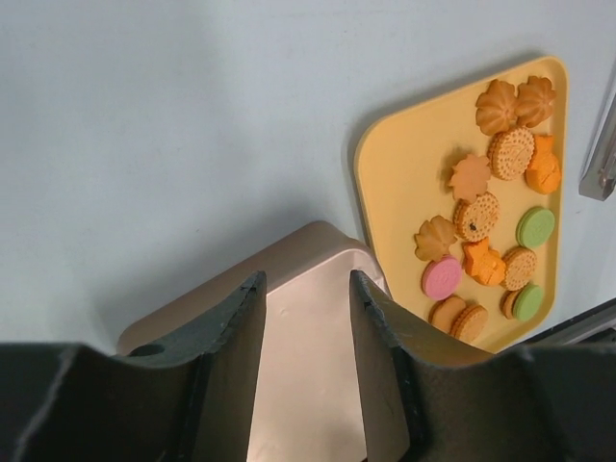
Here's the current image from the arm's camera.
A hand reaching in from which edge of the photo is more likely to knock the round tan biscuit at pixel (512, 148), left or right?

right

Splitting the photo into two halves along a vertical line through the gripper, is the round tan biscuit missing from the left or right part?

left

